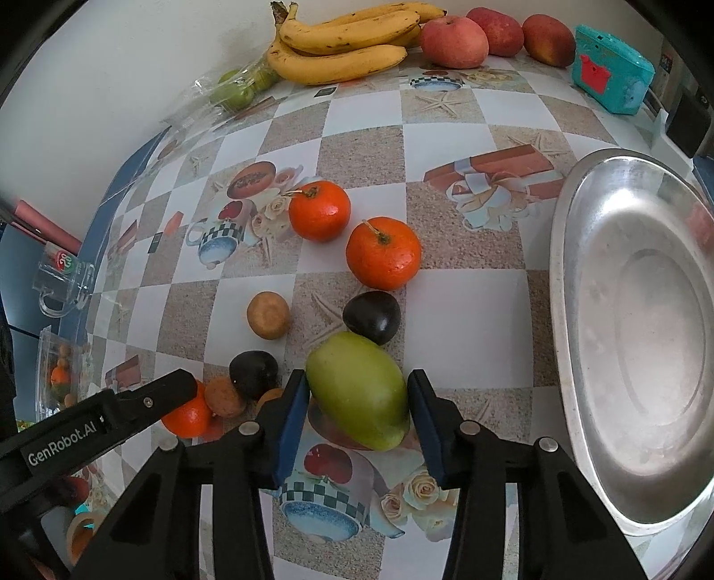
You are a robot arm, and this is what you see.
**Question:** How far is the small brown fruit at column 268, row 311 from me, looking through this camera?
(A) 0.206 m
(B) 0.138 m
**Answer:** (B) 0.138 m

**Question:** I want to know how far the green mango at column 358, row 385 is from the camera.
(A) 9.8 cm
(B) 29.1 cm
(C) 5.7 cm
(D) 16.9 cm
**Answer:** (A) 9.8 cm

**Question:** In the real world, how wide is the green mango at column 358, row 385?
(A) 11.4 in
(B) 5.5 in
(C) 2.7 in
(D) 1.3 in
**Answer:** (D) 1.3 in

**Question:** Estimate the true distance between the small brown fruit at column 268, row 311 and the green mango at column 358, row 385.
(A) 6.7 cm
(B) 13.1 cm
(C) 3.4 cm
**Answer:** (A) 6.7 cm

